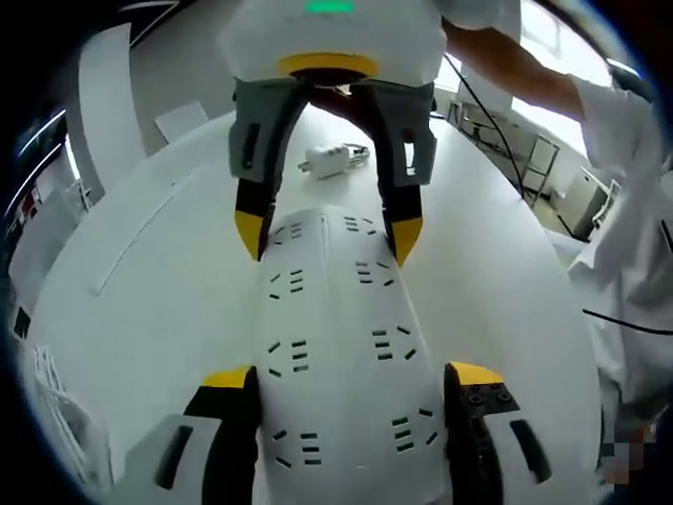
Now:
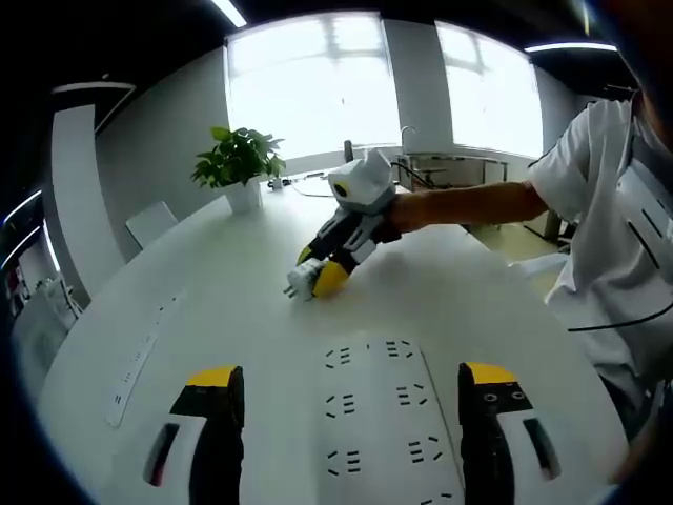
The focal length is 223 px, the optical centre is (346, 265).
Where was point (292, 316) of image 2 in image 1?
[302, 190]
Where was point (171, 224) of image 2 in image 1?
[202, 122]
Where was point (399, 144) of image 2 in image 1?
[454, 90]
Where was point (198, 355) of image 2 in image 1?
[194, 218]
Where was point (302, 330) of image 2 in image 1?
[304, 202]
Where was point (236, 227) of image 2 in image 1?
hidden
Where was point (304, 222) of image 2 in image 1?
[337, 124]
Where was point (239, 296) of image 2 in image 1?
hidden
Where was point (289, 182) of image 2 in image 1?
hidden
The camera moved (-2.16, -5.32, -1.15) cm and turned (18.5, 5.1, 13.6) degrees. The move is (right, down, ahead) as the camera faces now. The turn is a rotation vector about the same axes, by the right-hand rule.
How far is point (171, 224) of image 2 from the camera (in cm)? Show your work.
Match in image 1: (202, 122)
Lens distortion: too large to triangulate
Estimated depth ≈ 107.0 cm
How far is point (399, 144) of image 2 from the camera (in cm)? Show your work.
Match in image 1: (454, 90)
Lens distortion: too large to triangulate
Estimated depth ≈ 201.1 cm
